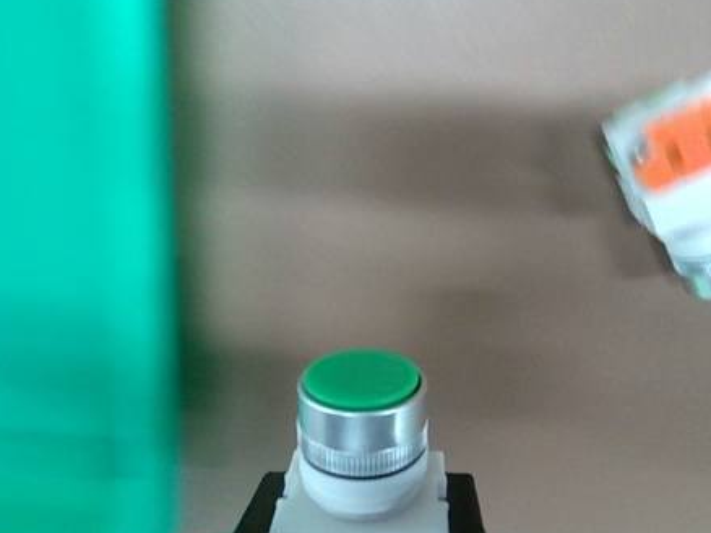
### which is deeper the surface at 125,46 or the surface at 374,522
surface at 125,46

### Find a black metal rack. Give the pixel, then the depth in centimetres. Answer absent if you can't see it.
absent

### Locate a green cap with one point. Answer absent if you can't see it.
361,379

